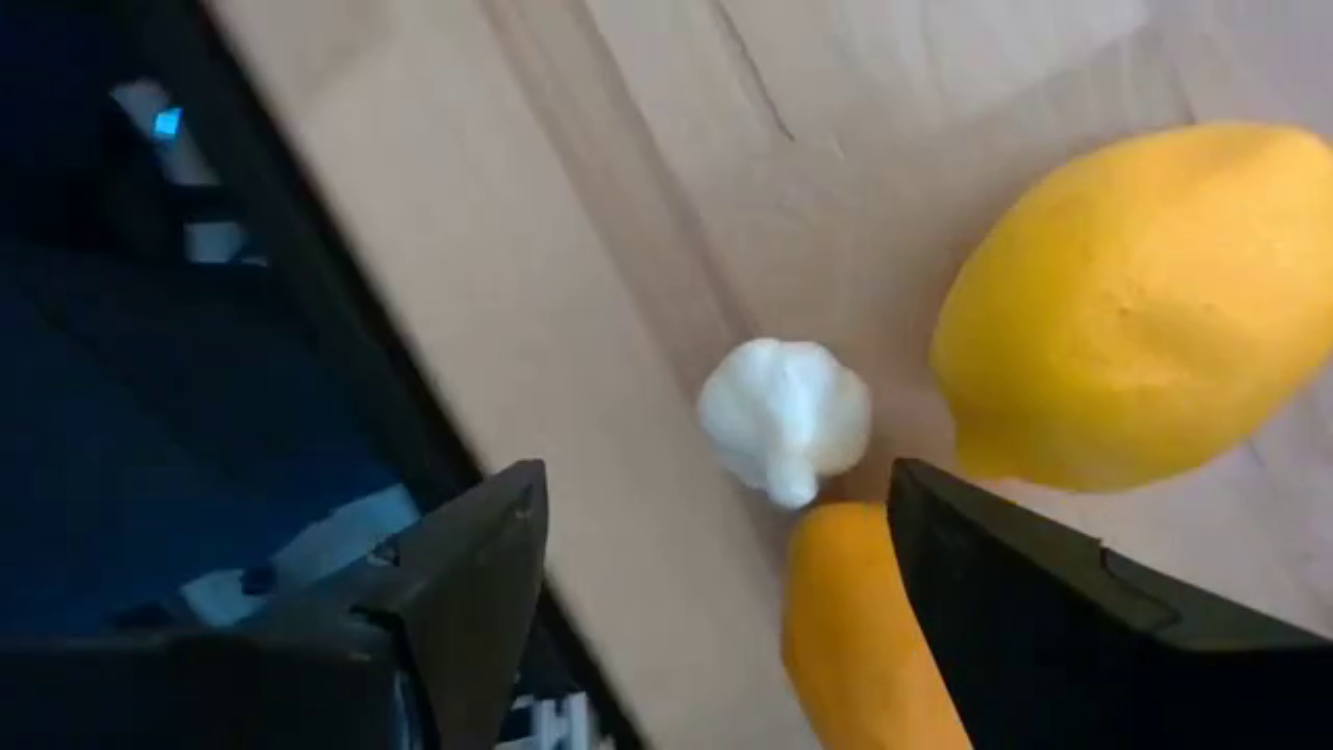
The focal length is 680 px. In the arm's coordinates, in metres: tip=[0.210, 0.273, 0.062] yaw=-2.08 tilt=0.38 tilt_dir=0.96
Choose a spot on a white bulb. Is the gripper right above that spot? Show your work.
White bulb: pixel (784, 403)
Going straight down, the gripper lands at: (771, 424)
Error right in the image ≈ 0.002 m
Error up in the image ≈ 0.005 m
Image right, in the arm's axes = (cos(yaw), sin(yaw)) = (cos(-2.08), sin(-2.08)) = (-0.487, -0.873)
Image up, in the arm's axes = (-sin(yaw), cos(yaw)) = (0.873, -0.487)
Move = error right * image right + error up * image up = 0.002 * (-0.487, -0.873) + 0.005 * (0.873, -0.487) = (0.003, -0.004) m
New position = tip + move = (0.210, 0.273) + (0.003, -0.004) = (0.213, 0.269) m
Distance to move = sqrt(0.003^2 + (-0.004)^2) = 0.005 m
Lined up (within 0.02 m)? 0.005 < 0.02, so yes
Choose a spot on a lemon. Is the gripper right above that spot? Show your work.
Lemon: pixel (1136, 326)
Going straight down, the gripper lands at: (771, 424)
Error right in the image ≈ 0.054 m
Error up in the image ≈ 0.029 m
Image right, in the arm's axes = (cos(yaw), sin(yaw)) = (cos(-2.08), sin(-2.08)) = (-0.487, -0.873)
Image up, in the arm's axes = (-sin(yaw), cos(yaw)) = (0.873, -0.487)
Move = error right * image right + error up * image up = 0.054 * (-0.487, -0.873) + 0.029 * (0.873, -0.487) = (-0.001, -0.061) m
New position = tip + move = (0.210, 0.273) + (-0.001, -0.061) = (0.209, 0.212) m
Distance to move = sqrt((-0.001)^2 + (-0.061)^2) = 0.061 m
Lined up (within 0.02 m)? 0.061 >= 0.02, so no
